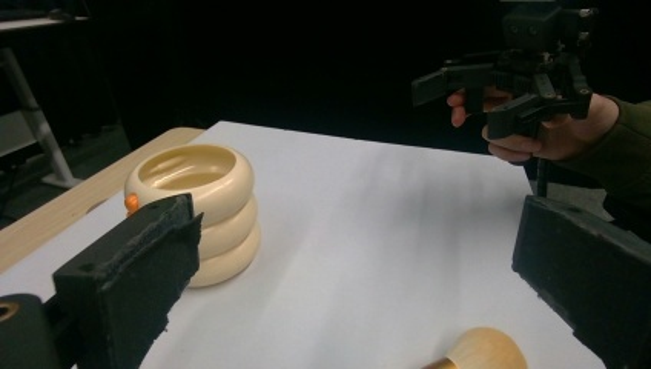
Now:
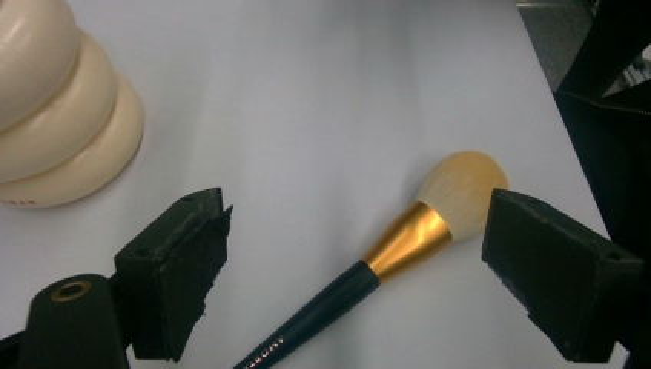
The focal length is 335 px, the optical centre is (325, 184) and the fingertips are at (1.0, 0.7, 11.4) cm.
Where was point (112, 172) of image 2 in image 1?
[228, 275]
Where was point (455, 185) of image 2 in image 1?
[476, 350]
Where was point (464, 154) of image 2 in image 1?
[486, 329]
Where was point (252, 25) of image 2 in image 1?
[347, 208]
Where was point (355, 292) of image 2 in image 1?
out of view
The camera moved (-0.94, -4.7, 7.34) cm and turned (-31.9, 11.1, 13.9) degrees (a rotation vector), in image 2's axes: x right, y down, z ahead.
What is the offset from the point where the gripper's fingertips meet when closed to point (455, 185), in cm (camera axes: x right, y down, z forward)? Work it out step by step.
Same point in image 1: (476, 350)
Lens distortion: small
Corrected for the turn = (476, 350) rotated by (31.9, -11.1, -13.9) degrees = (403, 121)
Parallax in y = 121 - 185 = -64 px
Pixels from centre = 121 - 184 = -63 px
Depth = (focal length * move down - pixels from centre * move ahead) / parallax = (335 * (-4.7) - (-63) * 7.34) / (-64) = (-1574.5 - (-462.42)) / (-64) = -1112.08 / (-64) = 17.4 cm
Right of the camera = (x - centre x) * depth / focal length = (455 - 325) * 17.4 / 335 = 6.8 cm
Down from the camera = (y - centre y) * depth / focal length = (185 - 184) * 17.4 / 335 = 0.1 cm
Offset = (right, down, depth) - fingertips = (6.8, 0.1, 17.4) - (1.0, 0.7, 11.4) = (5.8, -0.6, 6.0) cm
Between the fingers? no
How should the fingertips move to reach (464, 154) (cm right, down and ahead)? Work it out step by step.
Same point in image 1: (486, 329)
Lens distortion: small
Corrected for the turn = (486, 329) rotated by (31.9, -11.1, -13.9) degrees = (411, 102)
Parallax in x = 411 - 464 = -53 px
Pixels from centre = 411 - 325 = 86 px
Depth = (focal length * move right - pixels from centre * move ahead) / parallax = (335 * (-0.94) - 86 * 7.34) / (-53) = (-314.9 - 631.24) / (-53) = -946.14 / (-53) = 17.9 cm
Right of the camera = (x - centre x) * depth / focal length = (464 - 325) * 17.9 / 335 = 7.4 cm
Down from the camera = (y - centre y) * depth / focal length = (154 - 184) * 17.9 / 335 = -1.6 cm
Offset = (right, down, depth) - fingertips = (7.4, -1.6, 17.9) - (1.0, 0.7, 11.4) = (6.4, -2.3, 6.5) cm
Between the fingers? no
